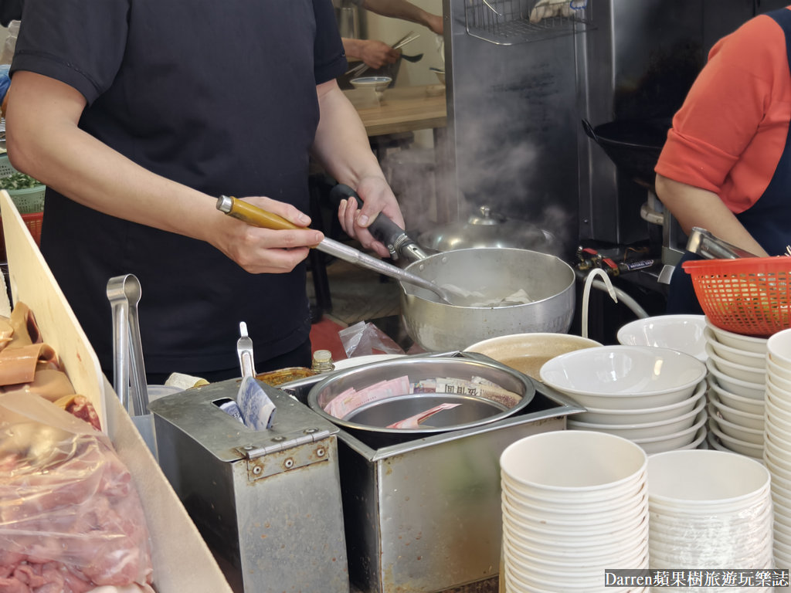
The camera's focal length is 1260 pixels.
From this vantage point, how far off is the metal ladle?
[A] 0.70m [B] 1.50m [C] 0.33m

[B]

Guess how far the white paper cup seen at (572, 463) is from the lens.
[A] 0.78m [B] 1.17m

[B]

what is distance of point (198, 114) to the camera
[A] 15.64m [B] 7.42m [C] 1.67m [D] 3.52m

[C]

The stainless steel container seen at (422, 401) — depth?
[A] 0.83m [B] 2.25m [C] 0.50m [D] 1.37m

[D]

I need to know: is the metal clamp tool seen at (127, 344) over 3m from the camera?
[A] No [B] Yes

[A]

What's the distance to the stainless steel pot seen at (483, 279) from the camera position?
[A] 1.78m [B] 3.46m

[A]

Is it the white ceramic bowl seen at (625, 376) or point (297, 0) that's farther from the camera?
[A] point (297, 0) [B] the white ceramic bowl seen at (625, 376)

[A]

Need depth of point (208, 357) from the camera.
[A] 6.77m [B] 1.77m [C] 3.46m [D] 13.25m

[B]

